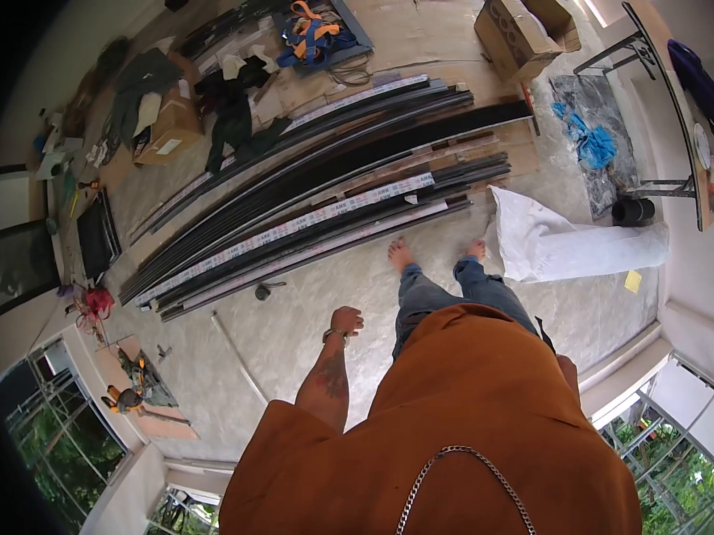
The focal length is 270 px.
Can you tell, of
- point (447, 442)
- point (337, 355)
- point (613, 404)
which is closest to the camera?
point (447, 442)

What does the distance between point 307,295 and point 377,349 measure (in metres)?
0.490

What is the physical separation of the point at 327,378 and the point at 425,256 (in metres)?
1.001

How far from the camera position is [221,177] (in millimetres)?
1319

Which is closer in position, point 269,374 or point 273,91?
point 273,91

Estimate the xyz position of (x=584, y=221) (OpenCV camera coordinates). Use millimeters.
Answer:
(1319, -273, 1173)

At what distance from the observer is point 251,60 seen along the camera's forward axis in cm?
113.2

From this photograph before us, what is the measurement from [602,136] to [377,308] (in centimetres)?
178.4

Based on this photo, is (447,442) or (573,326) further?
(573,326)

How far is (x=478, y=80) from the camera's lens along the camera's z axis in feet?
3.585

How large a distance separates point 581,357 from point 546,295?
28.18 inches

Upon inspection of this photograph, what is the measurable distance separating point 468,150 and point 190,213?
1.597m

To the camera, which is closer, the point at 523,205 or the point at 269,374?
the point at 523,205

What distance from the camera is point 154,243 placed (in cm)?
147.5

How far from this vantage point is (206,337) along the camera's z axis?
1.586 meters

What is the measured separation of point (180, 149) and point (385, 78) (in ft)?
4.183

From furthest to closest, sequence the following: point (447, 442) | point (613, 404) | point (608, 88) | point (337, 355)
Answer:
point (613, 404), point (608, 88), point (337, 355), point (447, 442)

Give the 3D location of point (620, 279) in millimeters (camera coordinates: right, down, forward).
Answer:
(1836, 90, 1254)

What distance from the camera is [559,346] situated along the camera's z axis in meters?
1.458

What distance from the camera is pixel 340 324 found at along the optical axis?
65.6 centimetres

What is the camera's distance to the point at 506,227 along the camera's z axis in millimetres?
1108

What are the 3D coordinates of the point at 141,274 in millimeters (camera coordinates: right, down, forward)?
(-1446, 48, 1397)

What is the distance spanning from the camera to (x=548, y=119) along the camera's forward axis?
1.099m
